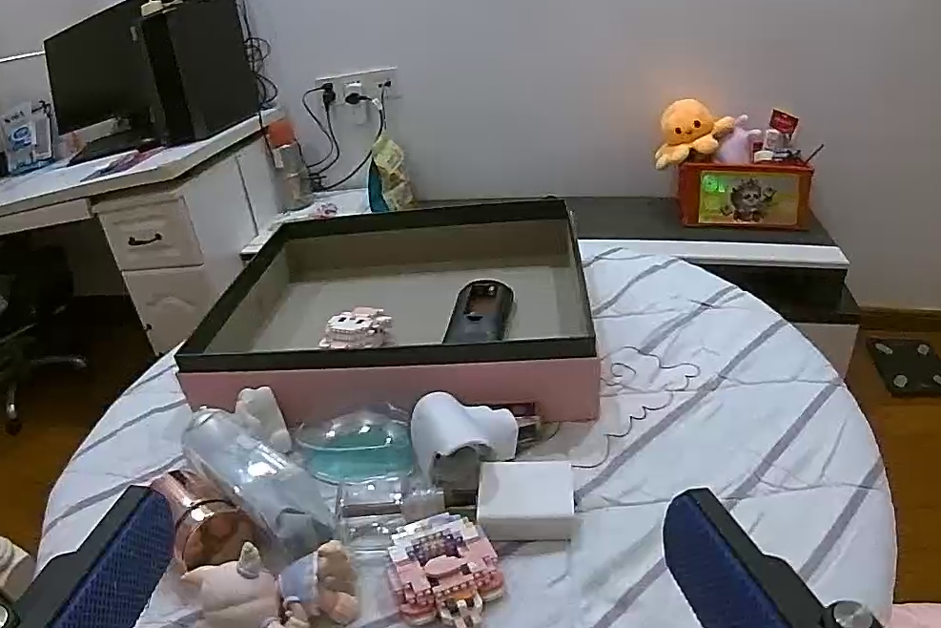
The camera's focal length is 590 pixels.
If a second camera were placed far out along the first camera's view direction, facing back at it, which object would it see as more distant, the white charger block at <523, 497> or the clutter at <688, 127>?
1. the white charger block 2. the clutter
1
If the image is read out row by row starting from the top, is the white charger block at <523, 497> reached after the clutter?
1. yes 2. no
1
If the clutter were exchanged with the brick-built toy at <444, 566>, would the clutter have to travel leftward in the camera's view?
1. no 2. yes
2
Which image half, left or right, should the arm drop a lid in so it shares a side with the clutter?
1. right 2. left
1
